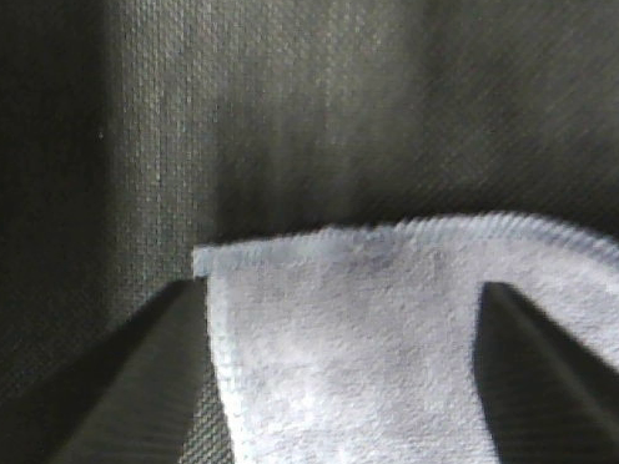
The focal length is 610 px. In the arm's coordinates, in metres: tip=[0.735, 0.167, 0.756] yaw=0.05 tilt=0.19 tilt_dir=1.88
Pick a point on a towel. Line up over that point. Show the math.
Towel: at (345, 328)
Going straight down, the gripper lands at: (344, 276)
Gap right in the image ≈ 0.000 m
Gap up in the image ≈ -0.013 m
Image right, in the arm's axes = (cos(yaw), sin(yaw)) = (cos(0.05), sin(0.05)) = (0.999, 0.050)
Image up, in the arm's axes = (-sin(yaw), cos(yaw)) = (-0.050, 0.999)
Move = gap right * image right + gap up * image up = 0.000 * (0.999, 0.050) + (-0.013) * (-0.050, 0.999) = (0.001, -0.013) m
Target = tip + move = (0.735, 0.167) + (0.001, -0.013) = (0.736, 0.154) m
Distance to move = sqrt(0.001^2 + (-0.013)^2) = 0.013 m
Lined up to begin with (within 0.02 m)? 0.013 < 0.02, so yes
